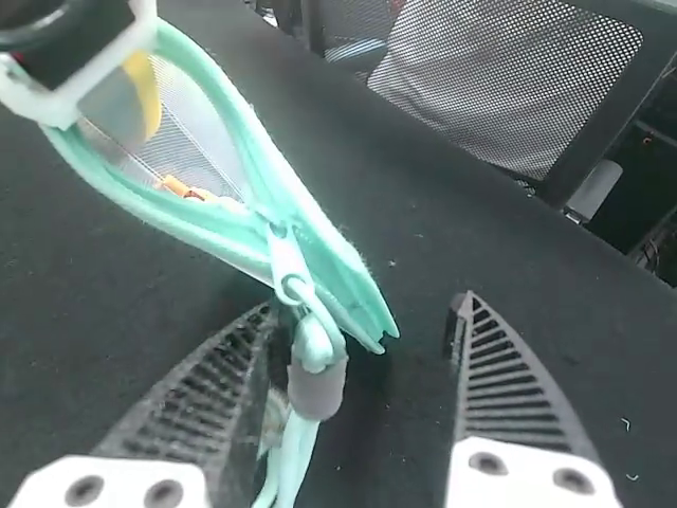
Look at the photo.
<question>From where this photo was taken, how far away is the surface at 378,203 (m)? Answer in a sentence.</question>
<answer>Along the camera's viewing axis, the surface at 378,203 is 0.38 meters out.</answer>
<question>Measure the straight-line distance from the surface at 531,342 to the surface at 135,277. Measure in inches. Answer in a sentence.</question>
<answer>distance from the surface at 531,342 to the surface at 135,277 is roughly 10 inches</answer>
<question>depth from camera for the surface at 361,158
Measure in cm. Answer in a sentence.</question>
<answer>The camera sees the surface at 361,158 at a depth of 41 centimeters.</answer>
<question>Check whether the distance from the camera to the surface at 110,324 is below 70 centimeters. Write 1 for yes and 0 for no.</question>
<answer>1</answer>
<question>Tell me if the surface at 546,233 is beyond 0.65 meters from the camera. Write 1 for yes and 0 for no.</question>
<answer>0</answer>
